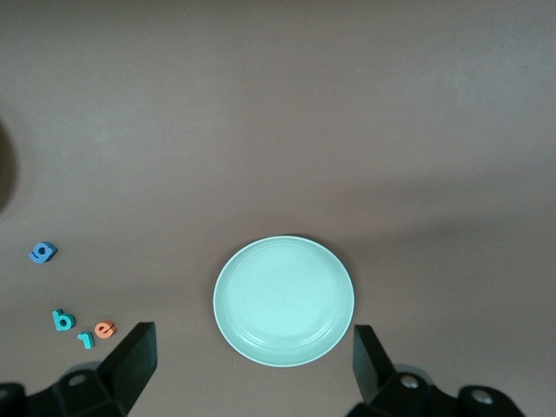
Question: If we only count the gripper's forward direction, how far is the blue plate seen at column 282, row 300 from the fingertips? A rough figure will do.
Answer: 32 cm.

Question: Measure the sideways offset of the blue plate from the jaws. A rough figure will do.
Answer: Right 2 cm.

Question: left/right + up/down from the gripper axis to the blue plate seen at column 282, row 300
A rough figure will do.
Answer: Right 2 cm; down 11 cm.

